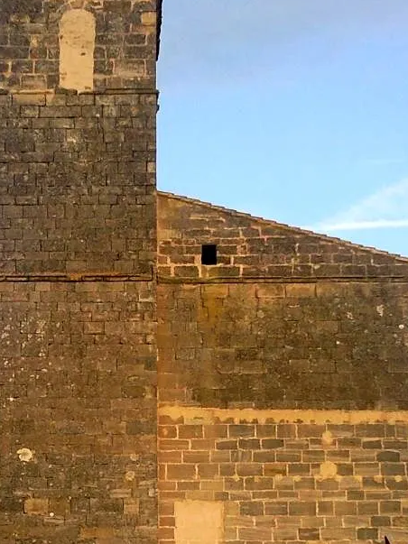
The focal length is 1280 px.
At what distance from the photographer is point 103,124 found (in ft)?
73.4

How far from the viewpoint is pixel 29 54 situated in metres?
22.7

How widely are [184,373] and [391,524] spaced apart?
427 cm

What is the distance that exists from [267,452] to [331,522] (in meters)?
1.57

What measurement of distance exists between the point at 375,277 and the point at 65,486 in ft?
21.2

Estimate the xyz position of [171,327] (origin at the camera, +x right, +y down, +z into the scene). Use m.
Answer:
(-0.56, 0.96, 21.92)

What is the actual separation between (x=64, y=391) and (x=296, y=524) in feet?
14.6

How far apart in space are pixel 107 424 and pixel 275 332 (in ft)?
11.0

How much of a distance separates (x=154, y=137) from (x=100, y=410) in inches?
193

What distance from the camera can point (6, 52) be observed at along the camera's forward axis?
74.5 feet

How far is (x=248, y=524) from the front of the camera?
2108cm

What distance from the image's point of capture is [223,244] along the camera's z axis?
2250 centimetres

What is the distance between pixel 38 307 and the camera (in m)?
21.4

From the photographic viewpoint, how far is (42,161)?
2209 cm

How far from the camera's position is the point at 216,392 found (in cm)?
2165

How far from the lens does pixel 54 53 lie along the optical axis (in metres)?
22.7

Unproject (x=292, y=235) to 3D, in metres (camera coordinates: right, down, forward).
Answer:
(1.53, -0.64, 22.57)

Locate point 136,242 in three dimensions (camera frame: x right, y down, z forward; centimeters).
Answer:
(-115, -51, 2179)
